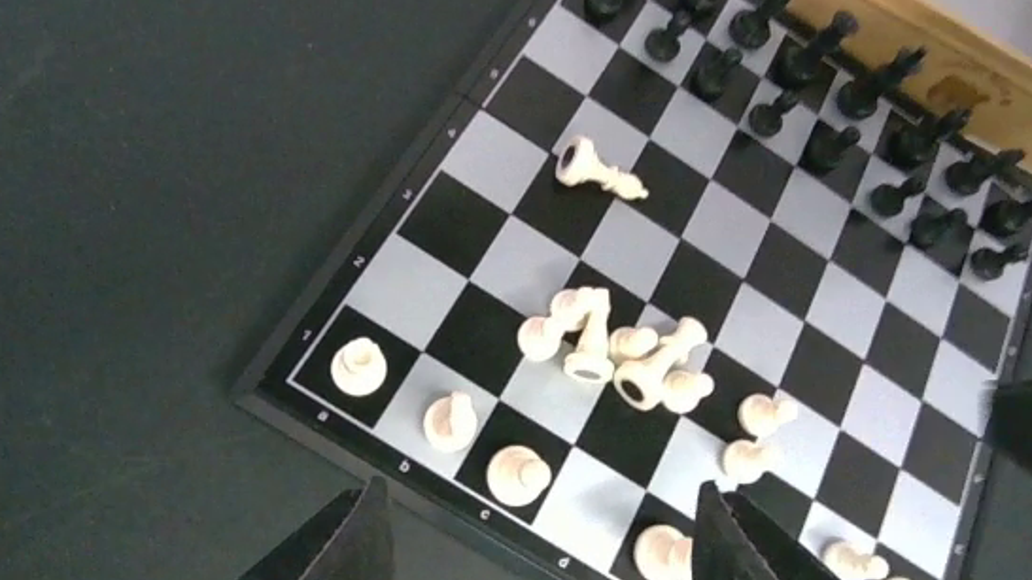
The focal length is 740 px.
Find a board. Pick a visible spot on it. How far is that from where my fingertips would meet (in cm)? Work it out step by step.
Where the fingertips would meet: at (547, 528), depth ≈ 9.6 cm
Board: at (881, 333), depth ≈ 31.5 cm
Ahead = object depth - fingertip depth = 31.5 - 9.6 = 21.9 cm
Right of the fingertips ≈ 14.4 cm
Down from the fingertips ≈ -0.7 cm
Total distance = sqrt(ahead^2 + right^2 + down^2) = sqrt(21.9^2 + 14.4^2 + (-0.7)^2) = 26.2 cm
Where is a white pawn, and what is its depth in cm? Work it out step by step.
Location: (360, 363)
Opposite edges: (338, 389), (379, 347)
Size in the image = sqrt((379 - 338)^2 + (389 - 347)^2) = 59 px
Actual size ≈ 1.9 cm
Distance = focal length * actual size / size in the image = 740 * 1.9 / 59 = 23.8 cm
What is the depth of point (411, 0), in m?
0.315
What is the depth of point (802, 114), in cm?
33.8
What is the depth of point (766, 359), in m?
0.296
